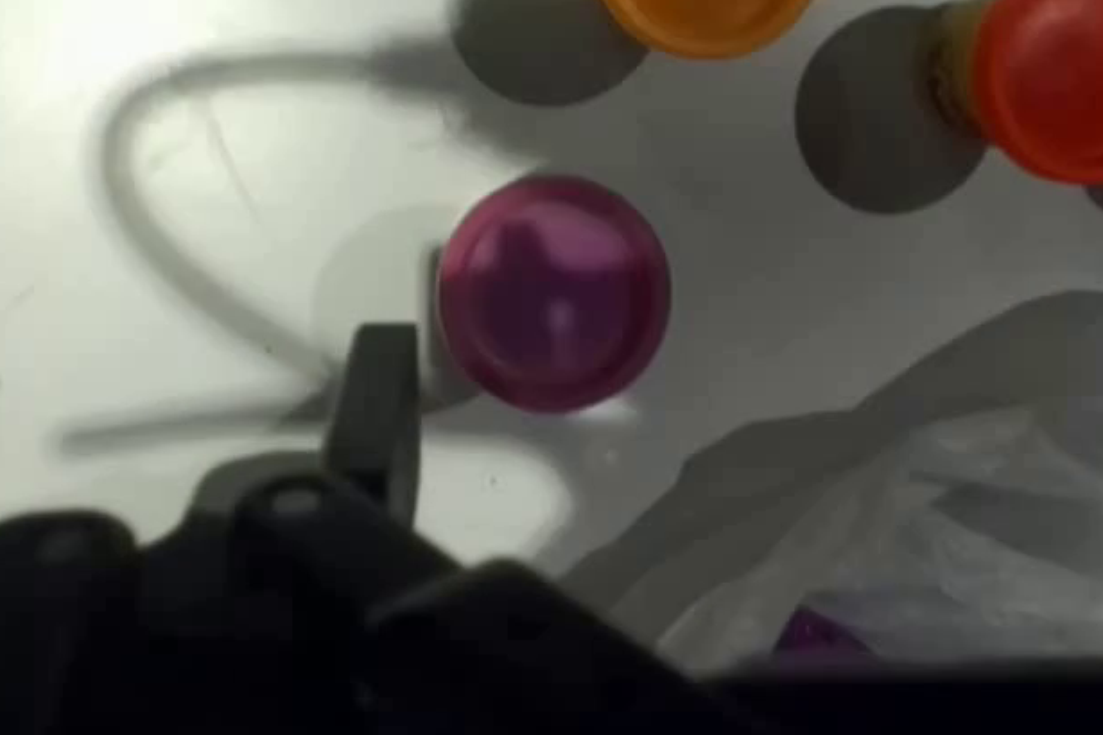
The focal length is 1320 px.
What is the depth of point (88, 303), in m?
0.326
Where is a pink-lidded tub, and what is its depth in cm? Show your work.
Position in the image: (555, 293)
Endpoints: (427, 294), (671, 294)
Apparent size = 671 - 427 = 244 px
Real size ≈ 5.2 cm
Depth = focal length × real size / apparent size = 1320 × 5.2 / 244 = 28.1 cm
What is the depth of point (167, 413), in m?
0.331
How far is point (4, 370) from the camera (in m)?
0.326
